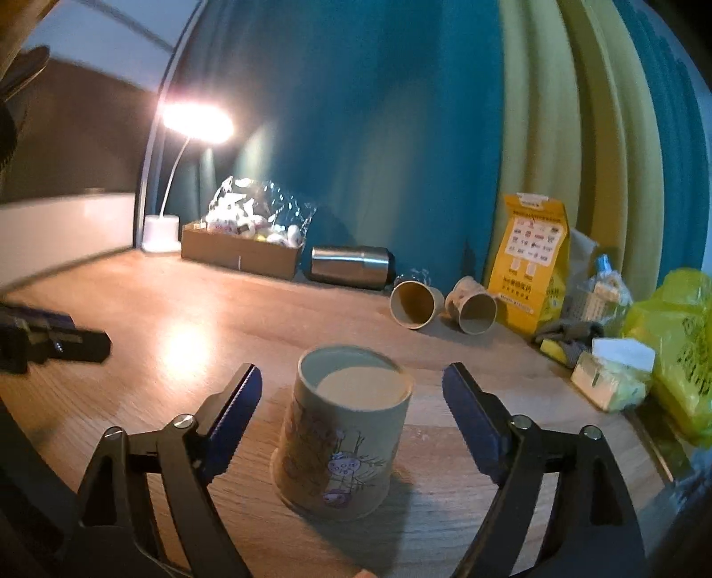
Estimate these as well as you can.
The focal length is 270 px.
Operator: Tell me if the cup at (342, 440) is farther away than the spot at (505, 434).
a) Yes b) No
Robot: a)
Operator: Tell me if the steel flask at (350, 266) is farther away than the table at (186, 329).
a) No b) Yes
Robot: b)
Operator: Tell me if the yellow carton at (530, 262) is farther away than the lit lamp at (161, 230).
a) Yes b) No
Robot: b)
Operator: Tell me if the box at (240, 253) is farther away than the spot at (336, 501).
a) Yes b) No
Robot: a)
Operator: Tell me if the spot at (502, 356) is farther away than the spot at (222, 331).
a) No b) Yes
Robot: b)
